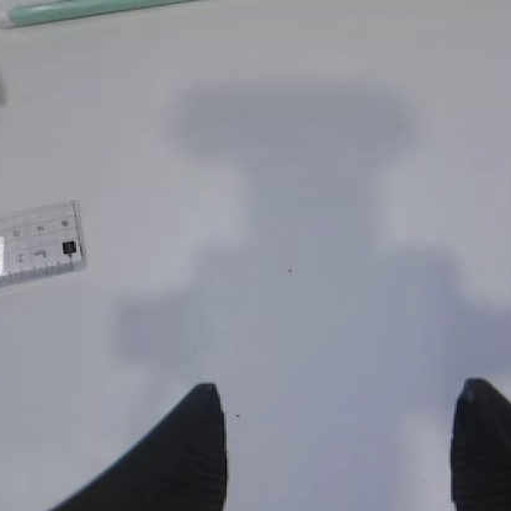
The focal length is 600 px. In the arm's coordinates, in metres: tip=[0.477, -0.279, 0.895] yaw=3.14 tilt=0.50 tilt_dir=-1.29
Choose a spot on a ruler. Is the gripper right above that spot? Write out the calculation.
Ruler: at (30, 245)
Spot straight below the gripper: (373, 351)
Offset right in the image ≈ -0.143 m
Offset up in the image ≈ 0.044 m
Image right, in the arm's axes = (cos(yaw), sin(yaw)) = (cos(3.14), sin(3.14)) = (-1.000, 0.002)
Image up, in the arm's axes = (-sin(yaw), cos(yaw)) = (-0.002, -1.000)
Move = offset right × image right + offset up × image up = -0.143 × (-1.000, 0.002) + 0.044 × (-0.002, -1.000) = (0.143, -0.044) m
New position = tip + move = (0.477, -0.279) + (0.143, -0.044) = (0.620, -0.323) m
Length of the move = √(0.143² + (-0.044)²) = 0.150 m
Lined up (within 0.02 m)? 0.150 ≥ 0.02, so no
